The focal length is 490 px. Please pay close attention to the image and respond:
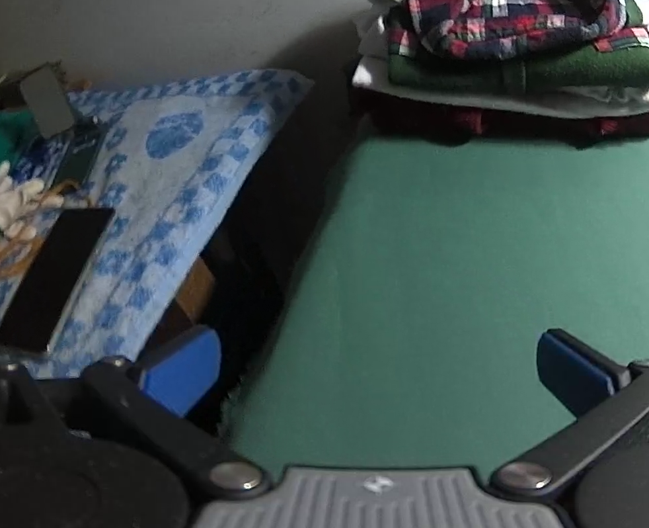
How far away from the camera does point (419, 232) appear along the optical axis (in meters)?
0.340

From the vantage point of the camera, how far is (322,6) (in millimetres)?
549

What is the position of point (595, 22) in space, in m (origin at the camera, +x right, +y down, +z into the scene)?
(0.190, -0.170, 0.281)

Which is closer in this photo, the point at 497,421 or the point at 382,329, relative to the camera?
the point at 497,421

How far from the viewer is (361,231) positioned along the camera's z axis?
0.357 meters

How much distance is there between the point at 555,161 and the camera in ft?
1.145

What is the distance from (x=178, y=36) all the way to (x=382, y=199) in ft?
1.507

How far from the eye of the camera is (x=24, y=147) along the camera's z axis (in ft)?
1.895

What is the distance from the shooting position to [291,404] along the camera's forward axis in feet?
0.925

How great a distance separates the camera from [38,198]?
51.0 cm

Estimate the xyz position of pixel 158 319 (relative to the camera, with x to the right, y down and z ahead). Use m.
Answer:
(-0.133, 0.046, 0.380)

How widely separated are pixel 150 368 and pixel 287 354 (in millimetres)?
205

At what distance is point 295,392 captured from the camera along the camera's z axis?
287mm

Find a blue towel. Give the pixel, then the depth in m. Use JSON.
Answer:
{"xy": [170, 196], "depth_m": 0.460}

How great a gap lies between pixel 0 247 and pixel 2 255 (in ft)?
0.052

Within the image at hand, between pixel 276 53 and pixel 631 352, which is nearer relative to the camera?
pixel 631 352

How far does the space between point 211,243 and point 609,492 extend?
577 millimetres

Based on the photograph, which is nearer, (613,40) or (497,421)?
(497,421)
